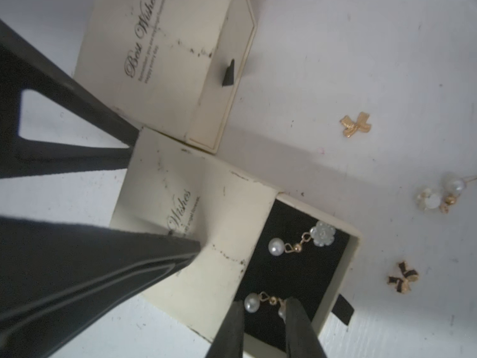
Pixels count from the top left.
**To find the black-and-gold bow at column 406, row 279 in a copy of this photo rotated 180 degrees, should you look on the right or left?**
Left

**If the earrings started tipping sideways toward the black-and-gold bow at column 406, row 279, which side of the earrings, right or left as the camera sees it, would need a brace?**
Right

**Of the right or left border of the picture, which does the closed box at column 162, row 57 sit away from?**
Right

